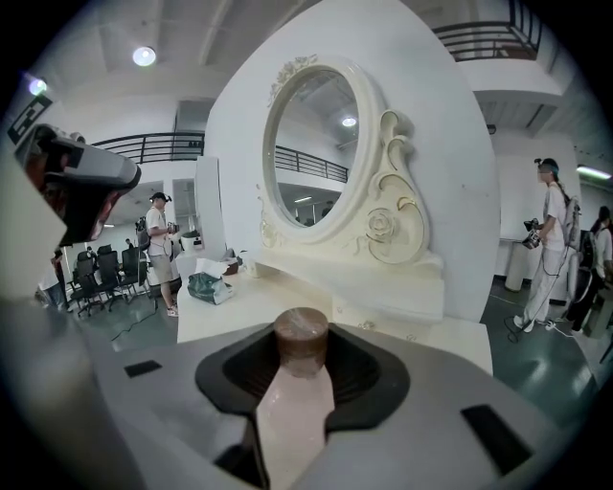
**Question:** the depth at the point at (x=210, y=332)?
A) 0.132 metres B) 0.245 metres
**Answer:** B)

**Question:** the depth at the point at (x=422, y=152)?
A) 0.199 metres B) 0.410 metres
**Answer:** A)

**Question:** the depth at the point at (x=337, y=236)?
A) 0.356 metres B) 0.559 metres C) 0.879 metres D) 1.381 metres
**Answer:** A)

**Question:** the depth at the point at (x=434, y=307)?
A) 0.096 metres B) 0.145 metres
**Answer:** B)

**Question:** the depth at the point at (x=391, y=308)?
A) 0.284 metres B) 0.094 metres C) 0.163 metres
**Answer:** C)

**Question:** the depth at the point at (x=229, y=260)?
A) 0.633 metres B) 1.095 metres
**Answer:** A)

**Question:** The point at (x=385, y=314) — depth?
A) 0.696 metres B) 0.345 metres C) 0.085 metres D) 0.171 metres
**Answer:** D)

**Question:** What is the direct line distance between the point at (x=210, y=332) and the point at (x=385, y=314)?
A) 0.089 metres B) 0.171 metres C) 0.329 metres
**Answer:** C)

